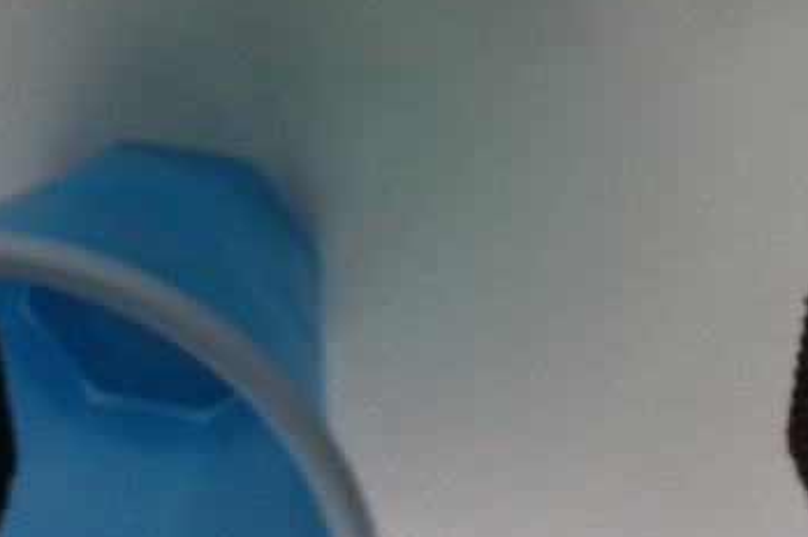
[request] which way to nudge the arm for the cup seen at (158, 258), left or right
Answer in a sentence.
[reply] Aligning the TCP with the cup seen at (158, 258) requires a shift to the left.
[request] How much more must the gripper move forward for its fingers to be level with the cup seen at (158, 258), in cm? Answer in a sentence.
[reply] Only counting the approach direction, the cup seen at (158, 258) is forward of the fingertip plane by 3.1 centimetres.
